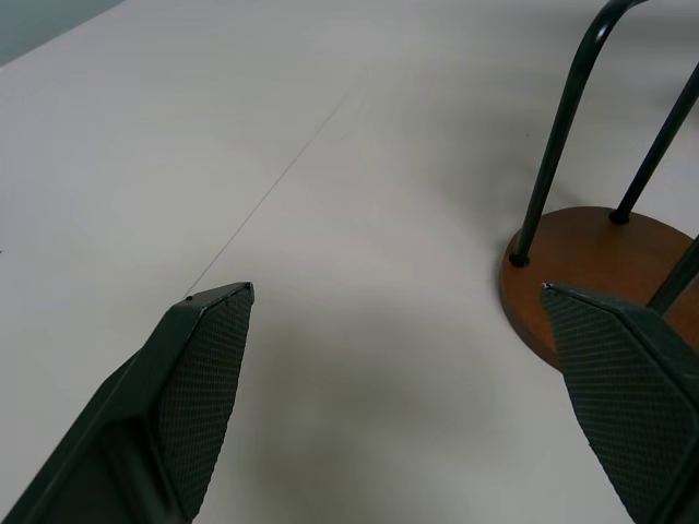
In terms of depth, which comes first from the camera: the spot at pixel [390, 108] or the spot at pixel [153, 380]?
A. the spot at pixel [153, 380] B. the spot at pixel [390, 108]
=> A. the spot at pixel [153, 380]
Tell me the distance between the camera and the spot at pixel [153, 368].
A. 63 mm B. 122 mm
=> A. 63 mm
Can you tell if the spot at pixel [151, 417] is more than 30 mm away from the camera?
A. Yes B. No
=> A. Yes
What's farther from the viewpoint: the spot at pixel [236, 298] or the spot at pixel [440, 197]?
A. the spot at pixel [440, 197] B. the spot at pixel [236, 298]
=> A. the spot at pixel [440, 197]
